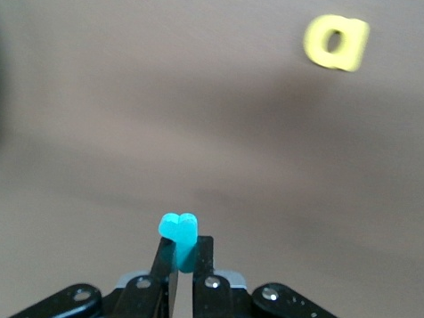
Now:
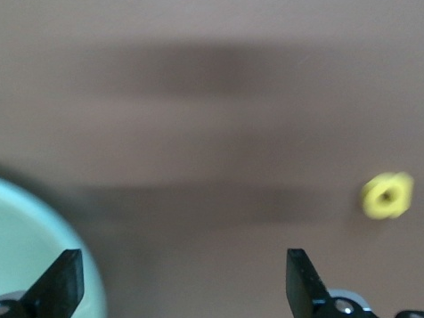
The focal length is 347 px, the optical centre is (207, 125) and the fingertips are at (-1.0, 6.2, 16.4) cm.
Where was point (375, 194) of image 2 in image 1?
[321, 37]
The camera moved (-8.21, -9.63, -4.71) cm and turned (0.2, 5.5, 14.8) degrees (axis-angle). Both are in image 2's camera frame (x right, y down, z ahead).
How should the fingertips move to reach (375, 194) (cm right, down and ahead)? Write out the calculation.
Same point in image 1: (321, 37)
Lens distortion: small
Without the rotation = (321, 37) rotated by (-0.2, -5.5, -14.8) degrees = (260, 19)
Shift in y = 19 - 194 = -175 px
Pixels from centre = 19 - 125 = -106 px
Depth = (focal length × move down - pixels from centre × move ahead) / shift = (347 × (-9.63) - (-106) × (-4.71)) / (-175) = (-3341.61 - 499.26) / (-175) = -3840.87 / (-175) = 21.9 cm
Right of the camera = (x - centre x) × depth / focal length = (375 - 207) × 21.9 / 347 = 10.6 cm
Down from the camera = (y - centre y) × depth / focal length = (194 - 125) × 21.9 / 347 = 4.4 cm
Offset = (right, down, depth) - fingertips = (10.6, 4.4, 21.9) - (-1.0, 6.2, 16.4) = (11.6, -1.8, 5.5) cm
Would closing now pinch that exact spot? no
